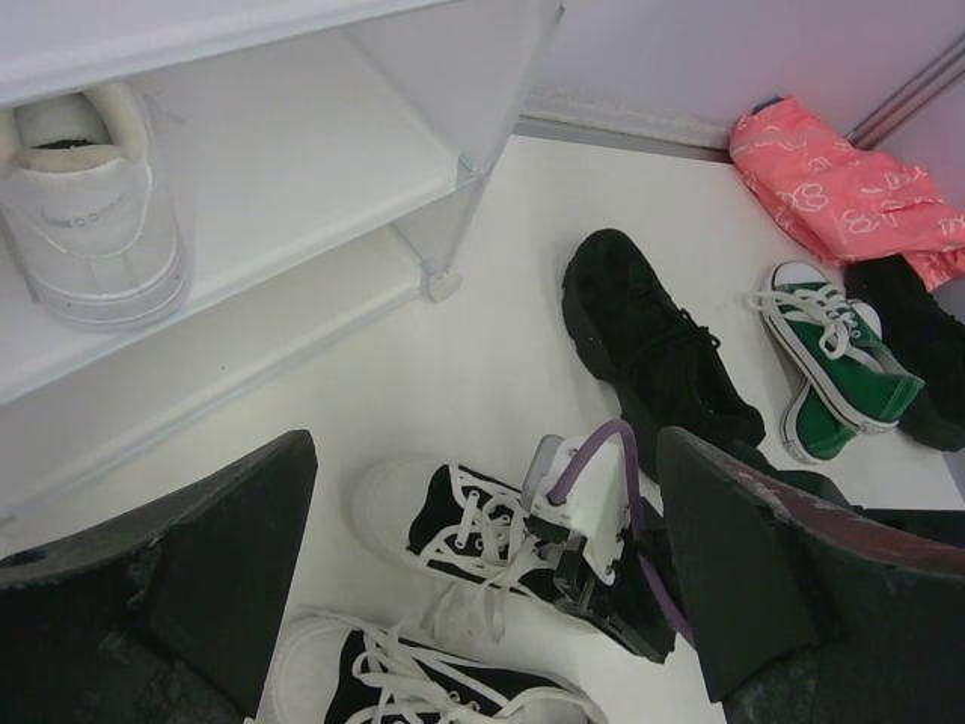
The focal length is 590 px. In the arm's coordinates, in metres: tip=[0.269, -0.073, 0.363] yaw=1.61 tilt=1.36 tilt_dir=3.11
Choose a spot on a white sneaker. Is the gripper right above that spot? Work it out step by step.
White sneaker: pixel (88, 211)
Going straight down, the gripper lands at: (334, 584)
Offset right in the image ~ -0.141 m
Offset up in the image ~ 0.117 m
Image right, in the arm's axes = (cos(yaw), sin(yaw)) = (cos(1.61), sin(1.61)) = (-0.039, 0.999)
Image up, in the arm's axes = (-sin(yaw), cos(yaw)) = (-0.999, -0.039)
Move = offset right * image right + offset up * image up = -0.141 * (-0.039, 0.999) + 0.117 * (-0.999, -0.039) = (-0.111, -0.145) m
Target = tip + move = (0.269, -0.073) + (-0.111, -0.145) = (0.158, -0.218) m
Length of the move = sqrt((-0.111)**2 + (-0.145)**2) = 0.183 m
Lined up (within 0.02 m)? 0.183 >= 0.02, so no
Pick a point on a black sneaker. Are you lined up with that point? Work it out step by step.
Black sneaker: pixel (641, 346)
Going straight down, the gripper lands at: (334, 584)
Offset right in the image ~ 0.250 m
Offset up in the image ~ 0.210 m
Image right, in the arm's axes = (cos(yaw), sin(yaw)) = (cos(1.61), sin(1.61)) = (-0.039, 0.999)
Image up, in the arm's axes = (-sin(yaw), cos(yaw)) = (-0.999, -0.039)
Move = offset right * image right + offset up * image up = 0.250 * (-0.039, 0.999) + 0.210 * (-0.999, -0.039) = (-0.220, 0.242) m
Target = tip + move = (0.269, -0.073) + (-0.220, 0.242) = (0.049, 0.169) m
Length of the move = sqrt((-0.220)**2 + 0.242**2) = 0.327 m
Lined up (within 0.02 m)? 0.327 >= 0.02, so no
